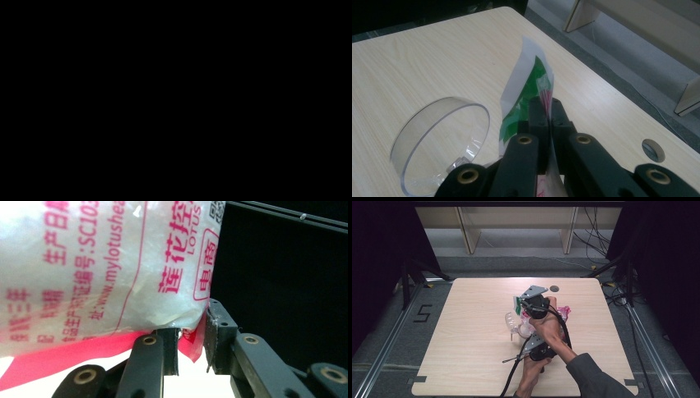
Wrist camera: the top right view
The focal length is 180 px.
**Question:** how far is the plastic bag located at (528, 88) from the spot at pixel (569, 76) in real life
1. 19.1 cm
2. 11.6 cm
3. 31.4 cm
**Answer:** 3

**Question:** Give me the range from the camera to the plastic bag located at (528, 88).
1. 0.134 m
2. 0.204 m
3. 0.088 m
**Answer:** 1

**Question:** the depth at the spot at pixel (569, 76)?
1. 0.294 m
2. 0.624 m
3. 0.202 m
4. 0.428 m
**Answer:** 4

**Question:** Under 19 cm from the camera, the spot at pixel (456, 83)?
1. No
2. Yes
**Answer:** 1

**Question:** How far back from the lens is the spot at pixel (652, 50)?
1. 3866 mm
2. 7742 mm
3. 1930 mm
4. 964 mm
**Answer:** 3

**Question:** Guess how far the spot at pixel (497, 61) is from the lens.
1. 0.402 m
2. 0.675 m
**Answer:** 1

